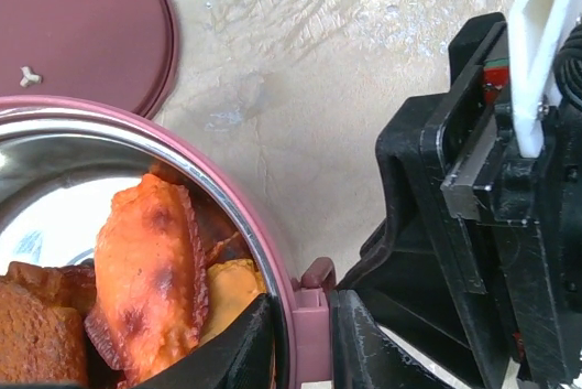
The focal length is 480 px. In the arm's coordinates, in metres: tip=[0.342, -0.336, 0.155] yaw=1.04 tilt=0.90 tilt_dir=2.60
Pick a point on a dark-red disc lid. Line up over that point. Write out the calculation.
Dark-red disc lid: pixel (54, 20)
Going straight down, the gripper lands at: (309, 295)
Offset right in the picture: about -0.156 m
Offset up in the picture: about 0.146 m
Picture right, in the arm's axes = (cos(yaw), sin(yaw)) = (cos(1.04), sin(1.04)) = (0.506, 0.862)
Picture up, in the arm's axes = (-sin(yaw), cos(yaw)) = (-0.862, 0.506)
Move = offset right * picture right + offset up * picture up = -0.156 * (0.506, 0.862) + 0.146 * (-0.862, 0.506) = (-0.205, -0.061) m
Goal = tip + move = (0.342, -0.336) + (-0.205, -0.061) = (0.137, -0.397) m
Length of the move = sqrt((-0.205)^2 + (-0.061)^2) = 0.214 m
Lined up before the move (within 0.02 m)? 0.214 >= 0.02, so no
